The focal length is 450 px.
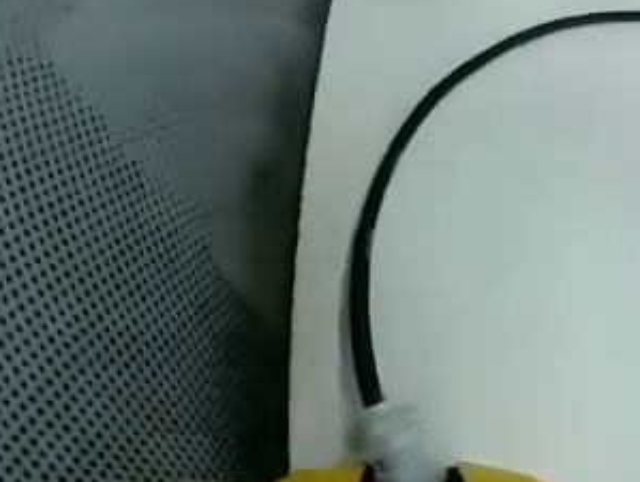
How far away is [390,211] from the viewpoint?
0.17 meters

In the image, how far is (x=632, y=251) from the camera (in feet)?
0.46

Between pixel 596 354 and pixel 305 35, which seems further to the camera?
pixel 305 35

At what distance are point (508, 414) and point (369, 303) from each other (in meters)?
0.06

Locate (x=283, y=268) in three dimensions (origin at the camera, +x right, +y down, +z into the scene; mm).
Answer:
(-15, 11, 185)

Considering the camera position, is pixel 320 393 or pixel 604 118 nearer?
pixel 320 393

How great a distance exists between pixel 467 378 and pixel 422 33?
0.17 metres

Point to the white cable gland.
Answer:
[401,440]

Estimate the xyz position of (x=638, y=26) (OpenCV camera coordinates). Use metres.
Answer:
(0.175, -0.130, 0.191)

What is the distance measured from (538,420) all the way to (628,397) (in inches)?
1.31

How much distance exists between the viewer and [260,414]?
15.7cm

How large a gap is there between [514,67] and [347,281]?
13.2 centimetres

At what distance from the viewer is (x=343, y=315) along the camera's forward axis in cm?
15.7

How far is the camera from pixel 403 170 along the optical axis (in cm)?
17.8

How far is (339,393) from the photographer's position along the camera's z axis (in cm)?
14.5

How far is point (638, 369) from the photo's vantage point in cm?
12.0

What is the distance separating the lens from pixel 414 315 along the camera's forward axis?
15.1 centimetres

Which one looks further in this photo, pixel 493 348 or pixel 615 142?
pixel 615 142
